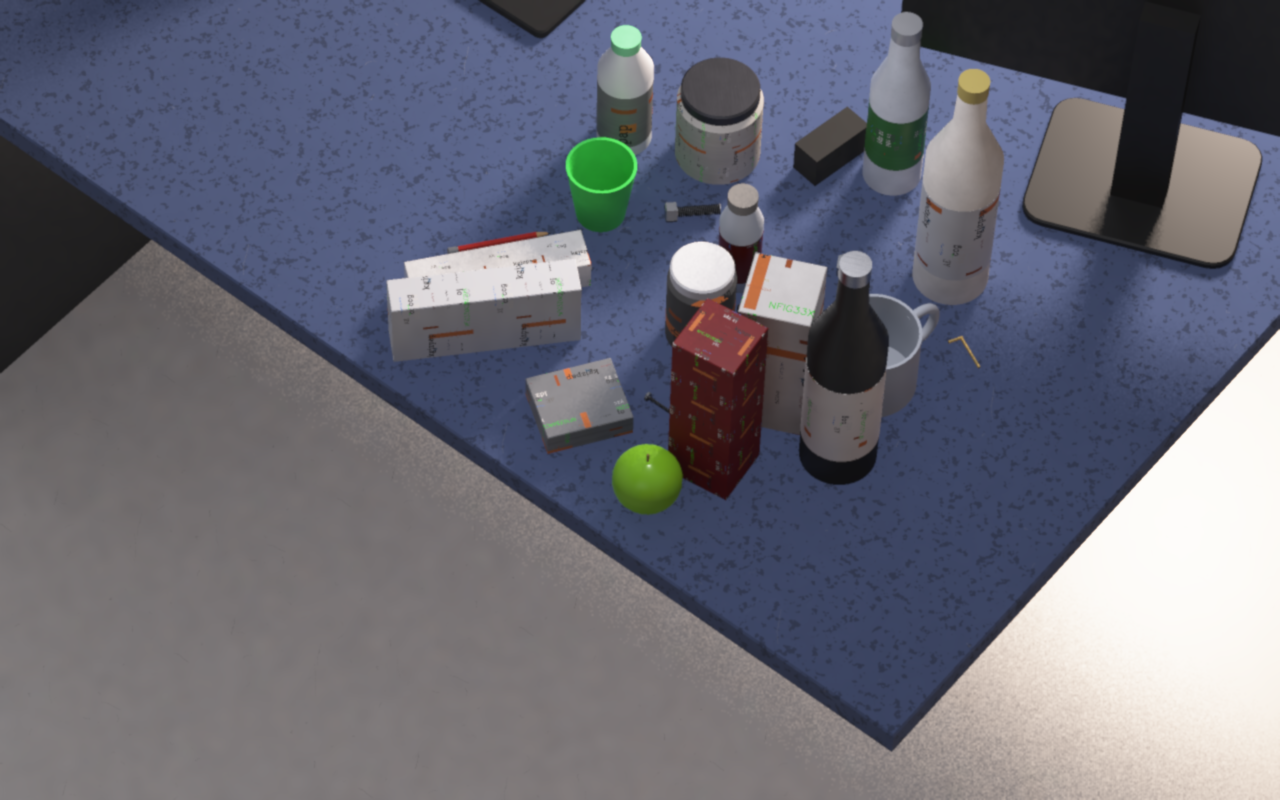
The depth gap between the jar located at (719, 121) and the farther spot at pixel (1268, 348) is 0.90 m.
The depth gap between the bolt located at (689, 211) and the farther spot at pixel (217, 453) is 0.73 m.
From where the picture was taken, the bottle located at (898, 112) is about 4.33 m away.
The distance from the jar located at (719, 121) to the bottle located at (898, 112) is 0.18 m.
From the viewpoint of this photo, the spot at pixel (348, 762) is 4.89 m away.
